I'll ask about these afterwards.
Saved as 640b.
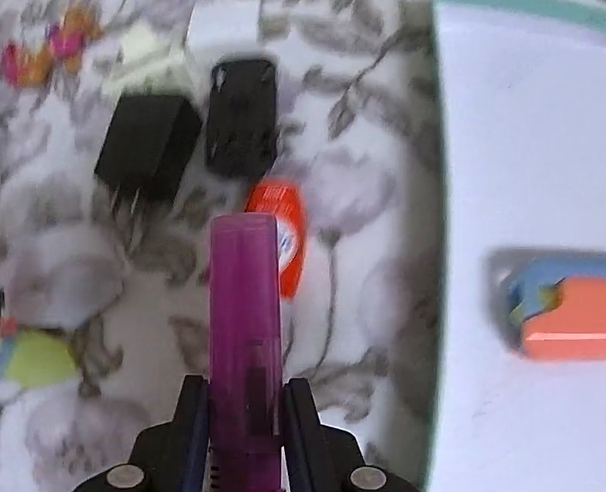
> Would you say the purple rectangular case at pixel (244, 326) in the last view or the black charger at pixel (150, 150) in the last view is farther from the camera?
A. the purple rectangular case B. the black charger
B. the black charger
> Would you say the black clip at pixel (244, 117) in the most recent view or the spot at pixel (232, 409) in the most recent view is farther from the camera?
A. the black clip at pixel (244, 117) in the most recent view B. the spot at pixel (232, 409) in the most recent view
A. the black clip at pixel (244, 117) in the most recent view
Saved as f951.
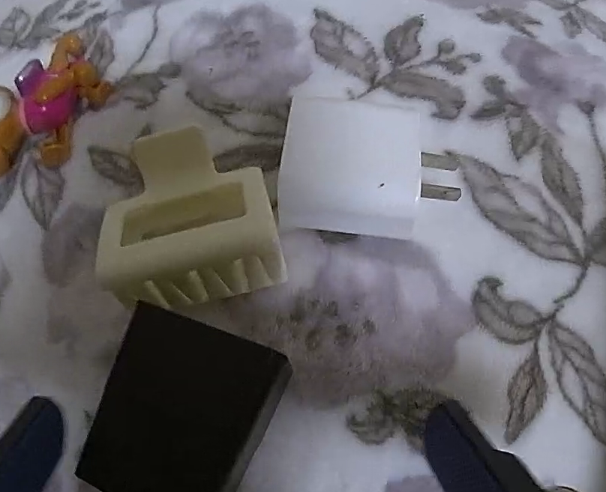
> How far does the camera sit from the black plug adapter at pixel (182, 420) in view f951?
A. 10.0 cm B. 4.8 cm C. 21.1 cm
A. 10.0 cm
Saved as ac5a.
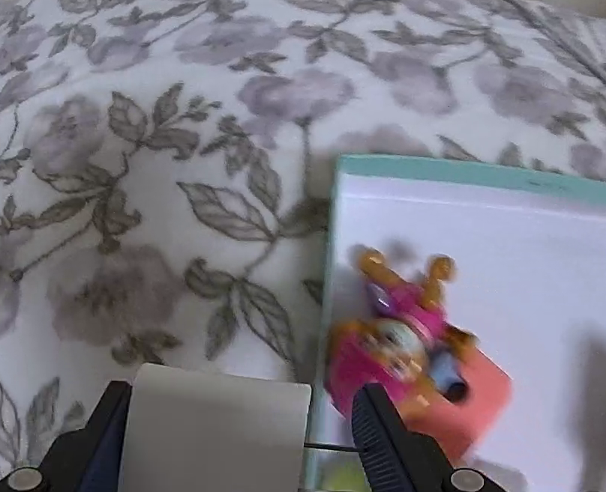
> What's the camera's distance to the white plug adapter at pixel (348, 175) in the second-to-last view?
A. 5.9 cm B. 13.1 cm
B. 13.1 cm
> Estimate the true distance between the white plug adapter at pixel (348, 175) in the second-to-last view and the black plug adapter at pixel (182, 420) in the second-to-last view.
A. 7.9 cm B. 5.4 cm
A. 7.9 cm
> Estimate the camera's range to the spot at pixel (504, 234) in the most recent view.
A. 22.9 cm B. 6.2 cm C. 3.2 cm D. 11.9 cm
A. 22.9 cm
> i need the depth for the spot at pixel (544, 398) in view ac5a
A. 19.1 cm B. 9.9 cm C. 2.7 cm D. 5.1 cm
A. 19.1 cm
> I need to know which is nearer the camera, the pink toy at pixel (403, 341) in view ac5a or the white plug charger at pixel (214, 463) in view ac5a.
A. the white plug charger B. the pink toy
A. the white plug charger
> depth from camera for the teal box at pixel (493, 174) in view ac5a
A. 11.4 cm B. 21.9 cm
B. 21.9 cm
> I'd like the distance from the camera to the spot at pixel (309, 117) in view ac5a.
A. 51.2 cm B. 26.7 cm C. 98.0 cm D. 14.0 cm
B. 26.7 cm
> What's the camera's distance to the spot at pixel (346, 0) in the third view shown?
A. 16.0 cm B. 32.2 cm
B. 32.2 cm
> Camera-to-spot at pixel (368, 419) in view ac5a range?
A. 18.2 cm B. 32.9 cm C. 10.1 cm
C. 10.1 cm
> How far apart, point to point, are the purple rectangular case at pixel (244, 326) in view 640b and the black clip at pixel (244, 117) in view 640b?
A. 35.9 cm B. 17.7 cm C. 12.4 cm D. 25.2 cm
C. 12.4 cm
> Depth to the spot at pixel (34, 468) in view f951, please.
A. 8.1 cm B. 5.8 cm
A. 8.1 cm
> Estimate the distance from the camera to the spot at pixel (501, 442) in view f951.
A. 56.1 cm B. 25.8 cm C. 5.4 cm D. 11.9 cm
D. 11.9 cm
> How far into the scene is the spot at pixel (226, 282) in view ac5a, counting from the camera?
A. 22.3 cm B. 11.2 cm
A. 22.3 cm
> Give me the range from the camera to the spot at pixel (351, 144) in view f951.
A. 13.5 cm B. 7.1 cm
A. 13.5 cm
